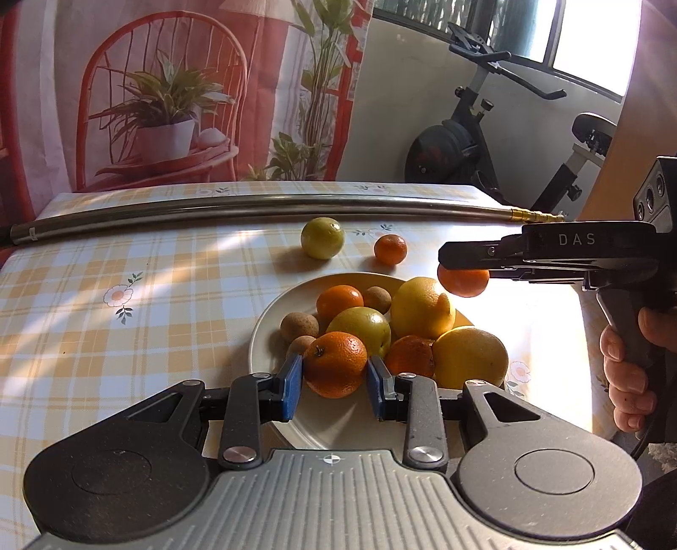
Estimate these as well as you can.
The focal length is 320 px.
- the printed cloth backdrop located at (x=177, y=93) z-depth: 50.6 cm
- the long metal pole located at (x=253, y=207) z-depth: 37.9 cm
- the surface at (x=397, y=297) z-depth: 25.3 cm
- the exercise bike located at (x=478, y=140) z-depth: 108.6 cm
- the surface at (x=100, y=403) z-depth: 16.8 cm
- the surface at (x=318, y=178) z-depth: 106.4 cm
